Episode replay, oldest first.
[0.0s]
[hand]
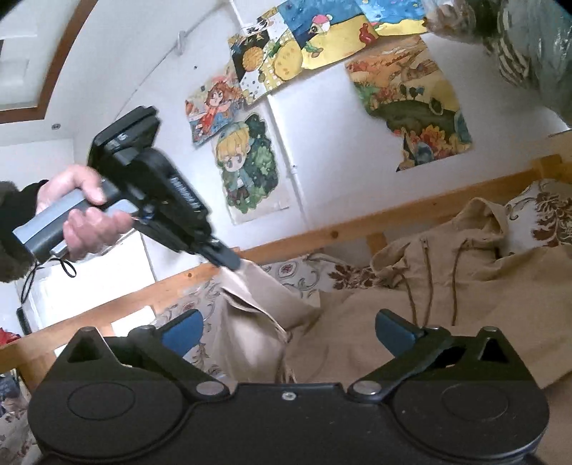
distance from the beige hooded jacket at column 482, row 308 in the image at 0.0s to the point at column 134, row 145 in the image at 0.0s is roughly 49.6 cm
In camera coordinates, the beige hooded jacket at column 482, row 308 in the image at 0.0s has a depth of 32.8 cm.
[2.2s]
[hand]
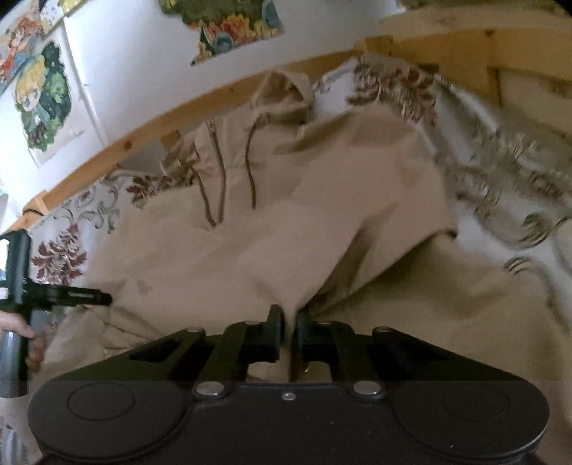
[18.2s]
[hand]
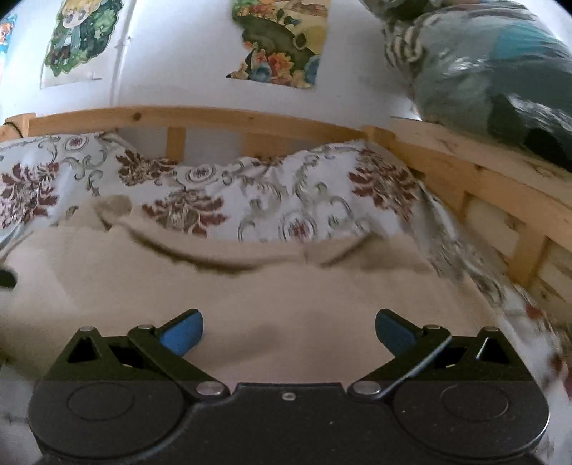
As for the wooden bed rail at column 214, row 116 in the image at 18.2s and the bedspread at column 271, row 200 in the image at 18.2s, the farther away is the wooden bed rail.
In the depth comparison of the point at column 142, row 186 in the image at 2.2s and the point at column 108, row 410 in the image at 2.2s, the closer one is the point at column 108, row 410 in the image at 2.2s.
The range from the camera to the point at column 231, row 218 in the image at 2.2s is 35.4 cm.
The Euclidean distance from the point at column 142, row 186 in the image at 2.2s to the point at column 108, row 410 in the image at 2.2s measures 63.1 cm.
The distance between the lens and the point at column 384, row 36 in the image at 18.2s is 49.9 cm.
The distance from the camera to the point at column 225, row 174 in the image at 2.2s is 39.2 cm.
